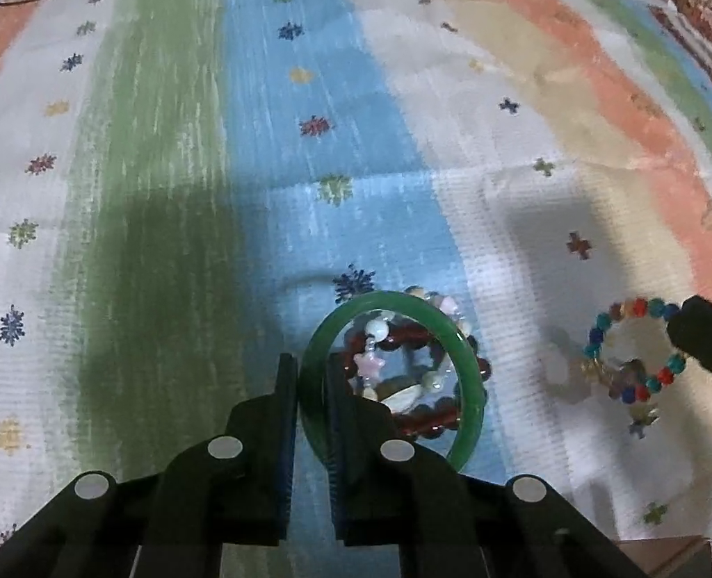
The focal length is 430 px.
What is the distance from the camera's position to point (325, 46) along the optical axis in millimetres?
299

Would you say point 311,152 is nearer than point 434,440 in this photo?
No

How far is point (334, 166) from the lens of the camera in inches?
9.73

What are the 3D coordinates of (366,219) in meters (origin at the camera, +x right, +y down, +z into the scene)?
(0.006, -0.039, 0.235)

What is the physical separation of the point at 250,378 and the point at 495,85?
0.282 meters

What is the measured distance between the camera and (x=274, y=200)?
232mm

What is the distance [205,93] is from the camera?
0.263 meters

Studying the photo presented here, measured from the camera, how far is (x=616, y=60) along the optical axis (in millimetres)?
373

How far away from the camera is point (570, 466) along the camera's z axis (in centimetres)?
19.1

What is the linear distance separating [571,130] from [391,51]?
0.515 feet

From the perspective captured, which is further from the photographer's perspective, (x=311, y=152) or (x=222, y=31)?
(x=222, y=31)

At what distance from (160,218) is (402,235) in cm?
13.5

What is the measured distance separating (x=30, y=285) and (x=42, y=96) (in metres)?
0.176

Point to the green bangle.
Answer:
(468, 362)

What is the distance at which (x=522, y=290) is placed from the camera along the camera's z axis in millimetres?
227

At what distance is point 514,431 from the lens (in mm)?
196

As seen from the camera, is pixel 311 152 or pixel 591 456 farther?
pixel 311 152

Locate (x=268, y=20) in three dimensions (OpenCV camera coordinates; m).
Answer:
(-0.070, -0.230, 0.309)
